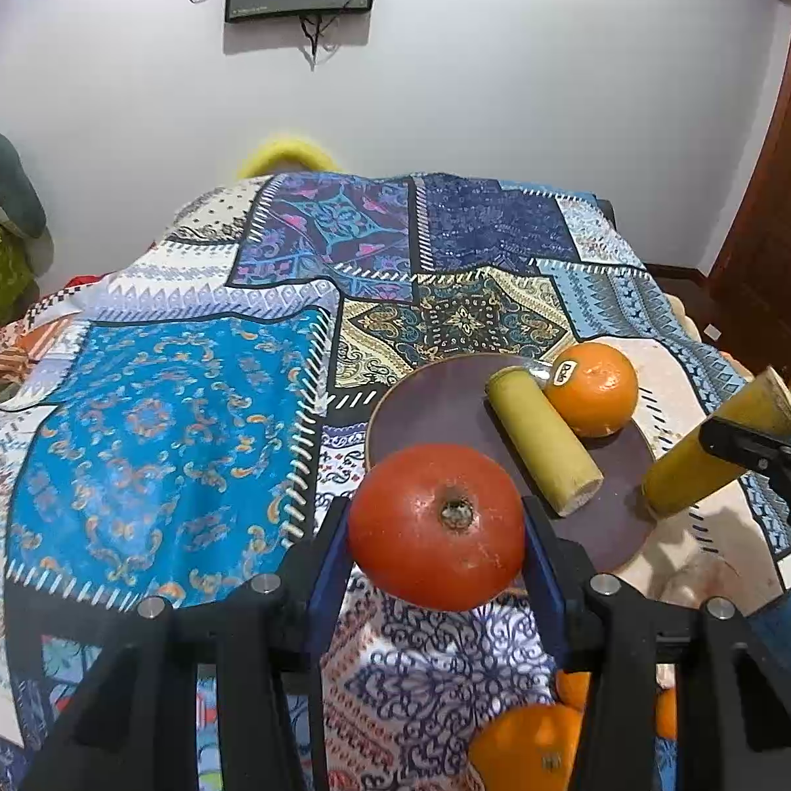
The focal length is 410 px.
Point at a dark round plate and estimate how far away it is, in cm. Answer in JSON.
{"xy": [438, 405], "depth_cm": 28.1}
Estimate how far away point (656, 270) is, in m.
1.809
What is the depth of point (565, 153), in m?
1.227
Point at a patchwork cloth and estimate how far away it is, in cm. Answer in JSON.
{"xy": [186, 428], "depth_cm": 22.3}
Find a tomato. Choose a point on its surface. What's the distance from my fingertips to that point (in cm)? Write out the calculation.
Where the fingertips would meet: pixel (437, 509), depth ≈ 13.1 cm
Tomato: pixel (434, 514), depth ≈ 9.5 cm
Ahead = object depth − fingertip depth = 9.5 − 13.1 = -3.6 cm
Right of the fingertips ≈ 0.0 cm
Down from the fingertips ≈ -0.8 cm
Distance = √(ahead² + right² + down²) = √((-3.6)² + 0.0² + (-0.8)²) = 3.7 cm
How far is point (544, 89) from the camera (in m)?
1.014
